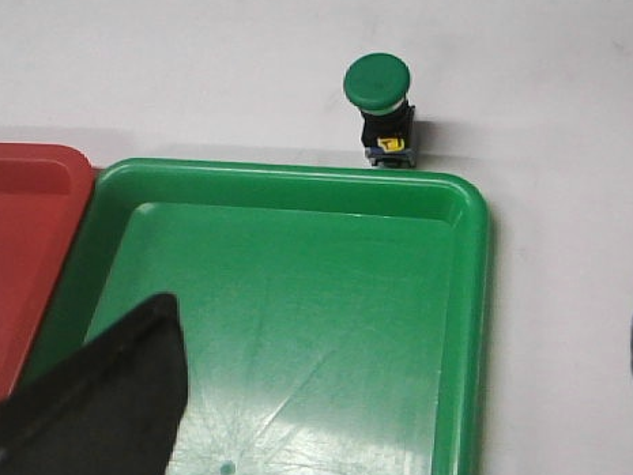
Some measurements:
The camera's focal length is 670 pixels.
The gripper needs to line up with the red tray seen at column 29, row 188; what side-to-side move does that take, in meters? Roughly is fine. left: 0.25
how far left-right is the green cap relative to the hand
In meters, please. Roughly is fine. left: 0.02
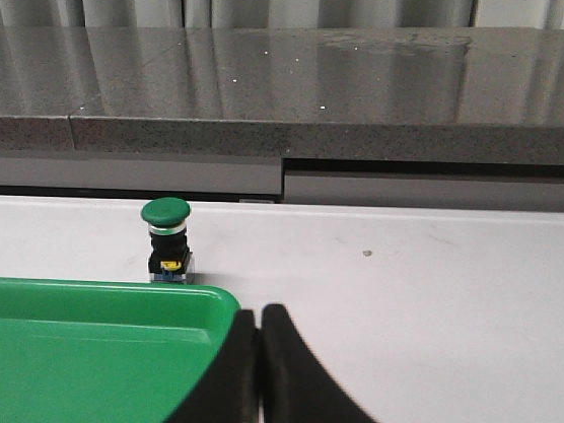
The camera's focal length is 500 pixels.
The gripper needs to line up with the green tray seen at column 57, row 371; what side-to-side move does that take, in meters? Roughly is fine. left: 0.14
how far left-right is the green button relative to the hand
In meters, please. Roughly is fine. left: 0.08
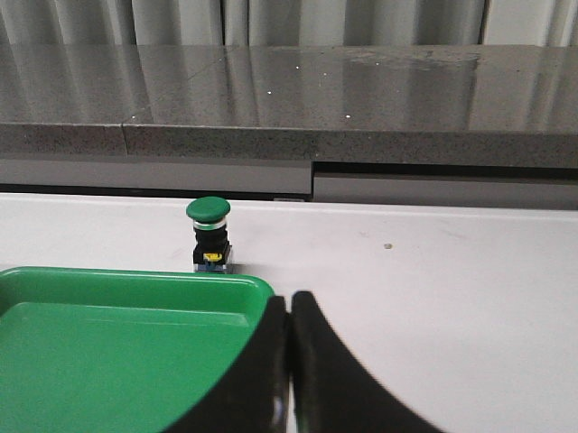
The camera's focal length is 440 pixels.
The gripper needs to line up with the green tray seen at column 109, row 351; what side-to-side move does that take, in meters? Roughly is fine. left: 0.14
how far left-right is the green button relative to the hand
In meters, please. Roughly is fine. left: 0.07
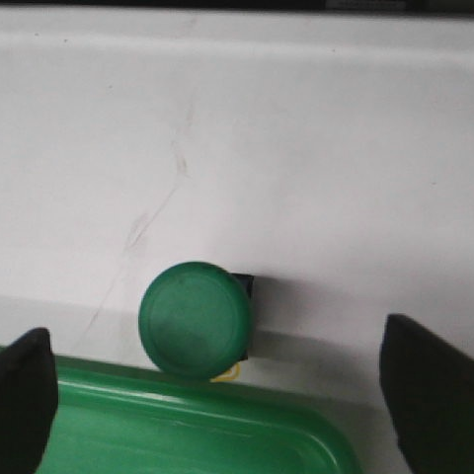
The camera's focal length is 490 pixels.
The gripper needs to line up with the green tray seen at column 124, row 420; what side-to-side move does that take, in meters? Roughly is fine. left: 0.05
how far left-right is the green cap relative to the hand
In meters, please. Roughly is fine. left: 0.01
